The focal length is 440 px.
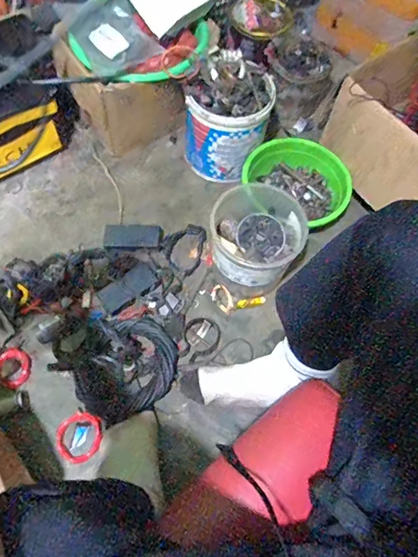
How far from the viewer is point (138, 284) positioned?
871 mm

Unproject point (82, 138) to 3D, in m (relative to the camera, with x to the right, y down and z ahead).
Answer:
(-0.296, -0.328, 1.025)

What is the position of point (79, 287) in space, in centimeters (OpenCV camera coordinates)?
(-25.5, 1.8, 85.9)

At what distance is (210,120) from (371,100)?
0.30m

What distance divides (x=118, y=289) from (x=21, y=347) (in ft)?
0.68

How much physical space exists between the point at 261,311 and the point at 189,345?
16.2 centimetres

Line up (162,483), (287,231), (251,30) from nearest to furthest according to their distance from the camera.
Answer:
1. (162,483)
2. (287,231)
3. (251,30)

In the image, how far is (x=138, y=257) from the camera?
0.89m

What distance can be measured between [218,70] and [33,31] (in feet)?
1.26

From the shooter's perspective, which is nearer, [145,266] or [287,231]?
[287,231]

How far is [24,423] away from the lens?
2.443 feet

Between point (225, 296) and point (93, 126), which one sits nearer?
point (225, 296)

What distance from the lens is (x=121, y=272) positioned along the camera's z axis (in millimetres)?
881

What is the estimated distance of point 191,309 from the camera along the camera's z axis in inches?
33.89

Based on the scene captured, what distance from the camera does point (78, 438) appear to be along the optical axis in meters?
0.75

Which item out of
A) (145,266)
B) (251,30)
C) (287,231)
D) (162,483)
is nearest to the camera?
(162,483)

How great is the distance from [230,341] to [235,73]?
513mm

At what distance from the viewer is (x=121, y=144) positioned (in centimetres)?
101.7

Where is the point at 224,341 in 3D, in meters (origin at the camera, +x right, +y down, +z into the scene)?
(0.029, 0.121, 0.844)

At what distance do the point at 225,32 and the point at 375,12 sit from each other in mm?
413

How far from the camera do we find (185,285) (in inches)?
34.91

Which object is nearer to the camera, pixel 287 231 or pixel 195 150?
pixel 287 231

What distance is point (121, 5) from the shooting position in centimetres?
86.7
